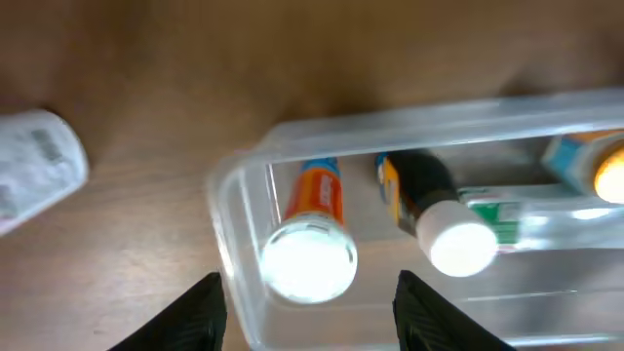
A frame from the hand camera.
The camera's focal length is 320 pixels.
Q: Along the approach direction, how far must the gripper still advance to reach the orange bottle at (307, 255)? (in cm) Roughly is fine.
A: 2
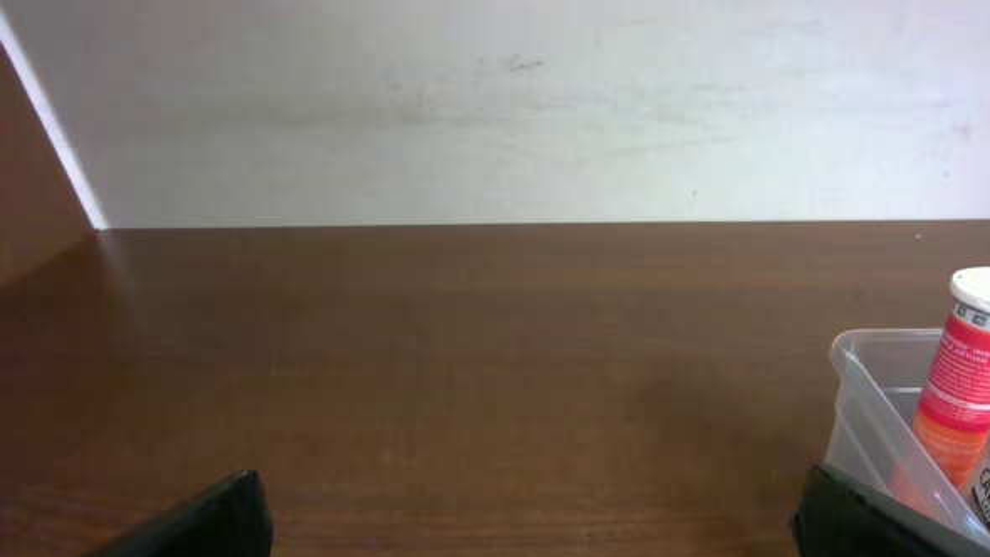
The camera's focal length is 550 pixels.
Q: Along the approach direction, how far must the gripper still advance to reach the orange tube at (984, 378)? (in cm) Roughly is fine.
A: 11
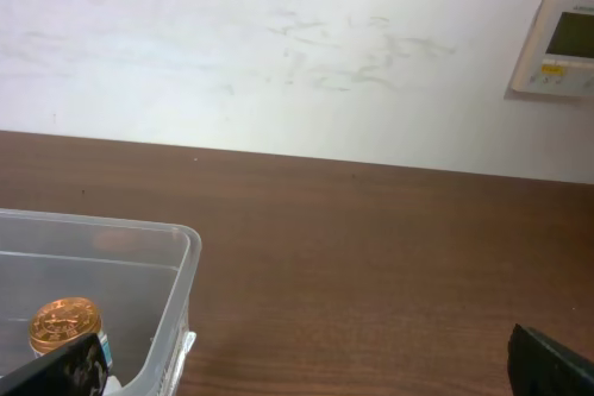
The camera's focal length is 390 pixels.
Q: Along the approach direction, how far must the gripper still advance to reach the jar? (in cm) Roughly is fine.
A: 11
